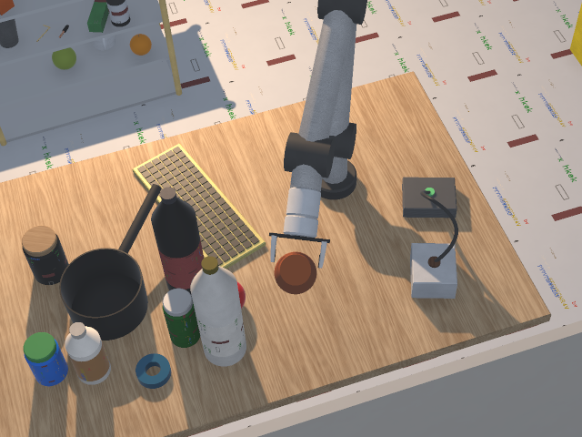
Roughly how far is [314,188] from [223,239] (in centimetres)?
32.9

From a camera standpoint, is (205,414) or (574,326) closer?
(574,326)

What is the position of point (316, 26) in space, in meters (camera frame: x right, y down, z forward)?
(0.093, -0.690, 3.641)

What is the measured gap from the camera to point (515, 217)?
122.41 inches

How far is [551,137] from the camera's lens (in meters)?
3.291

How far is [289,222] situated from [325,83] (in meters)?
0.280

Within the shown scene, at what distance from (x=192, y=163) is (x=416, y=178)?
51.7cm

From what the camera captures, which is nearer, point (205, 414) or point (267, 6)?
point (205, 414)

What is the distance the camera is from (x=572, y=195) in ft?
10.336

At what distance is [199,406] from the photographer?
199.5 centimetres

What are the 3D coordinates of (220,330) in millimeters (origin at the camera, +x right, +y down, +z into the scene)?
(-135, 215, 1930)

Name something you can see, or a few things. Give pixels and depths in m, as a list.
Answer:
- jar (45, 254): 2.088 m

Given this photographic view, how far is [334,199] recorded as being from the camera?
2.280 meters

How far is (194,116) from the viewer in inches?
134.02

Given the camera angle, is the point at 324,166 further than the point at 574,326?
Yes

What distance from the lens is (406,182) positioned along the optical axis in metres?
2.263

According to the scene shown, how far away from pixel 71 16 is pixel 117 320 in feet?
4.892

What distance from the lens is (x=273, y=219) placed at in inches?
88.91
